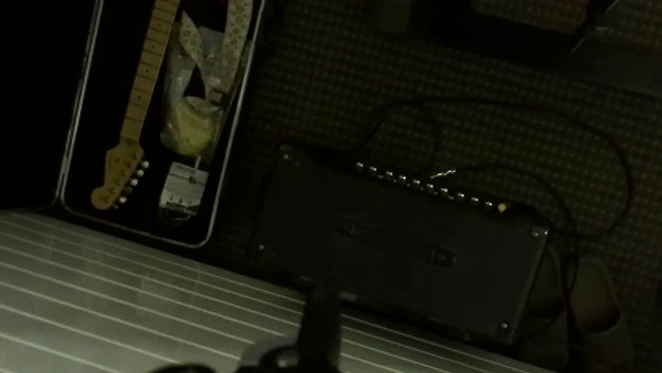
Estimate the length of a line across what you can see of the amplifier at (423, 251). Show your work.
Physical span ~ 47.2 cm
Edges: (263, 205), (532, 283)
Apparent span = sqrt((532 - 263)**2 + (283 - 205)**2) = 280 px
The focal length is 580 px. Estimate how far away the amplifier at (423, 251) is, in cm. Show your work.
Depth = focal length * physical span / apparent span = 580 * 47.2 / 280 = 97.8 cm
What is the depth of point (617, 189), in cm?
123.9
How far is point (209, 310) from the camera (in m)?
0.96
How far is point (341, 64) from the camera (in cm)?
127.6
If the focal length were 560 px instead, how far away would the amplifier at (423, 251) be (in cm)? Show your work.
Depth = focal length * physical span / apparent span = 560 * 47.2 / 280 = 94.4 cm
